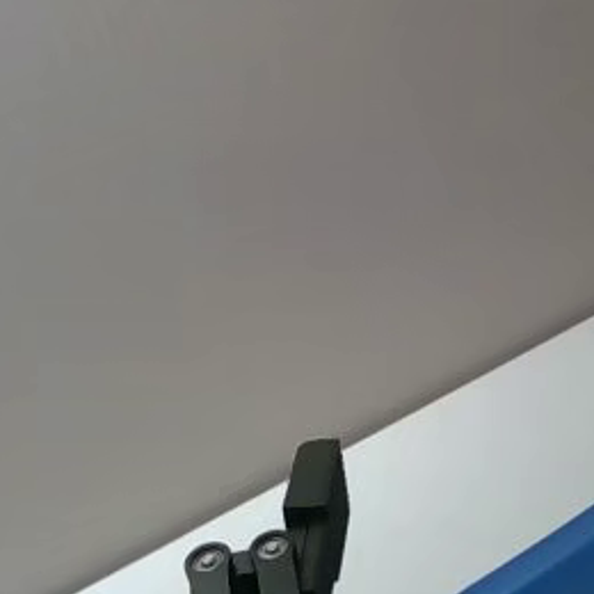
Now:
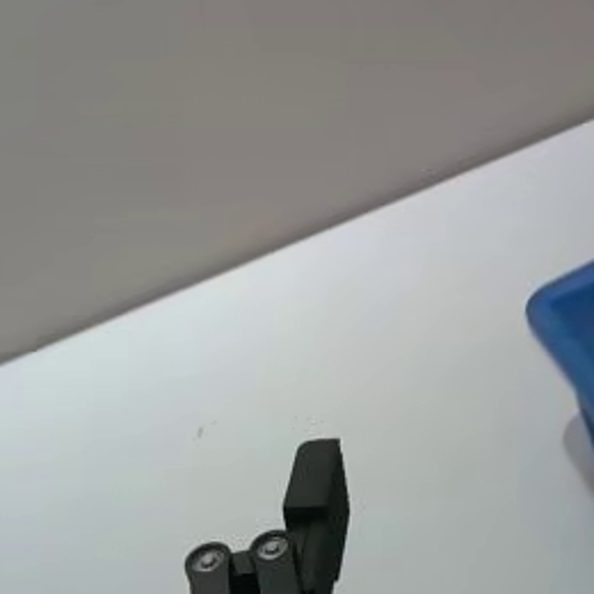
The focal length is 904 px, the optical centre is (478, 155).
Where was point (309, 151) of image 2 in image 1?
[132, 475]
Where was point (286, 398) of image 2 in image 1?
out of view
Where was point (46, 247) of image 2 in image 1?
out of view
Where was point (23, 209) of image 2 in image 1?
out of view
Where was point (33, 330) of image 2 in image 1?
out of view
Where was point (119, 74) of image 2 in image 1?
out of view
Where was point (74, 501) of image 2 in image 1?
out of view
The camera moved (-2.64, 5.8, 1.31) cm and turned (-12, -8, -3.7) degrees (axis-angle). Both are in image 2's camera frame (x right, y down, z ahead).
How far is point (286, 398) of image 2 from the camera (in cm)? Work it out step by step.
Match in image 1: out of view, so can't triangulate
Estimated depth ≈ 40.0 cm
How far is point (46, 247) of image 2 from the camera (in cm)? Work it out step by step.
Match in image 1: out of view, so can't triangulate
Estimated depth ≈ 48.0 cm
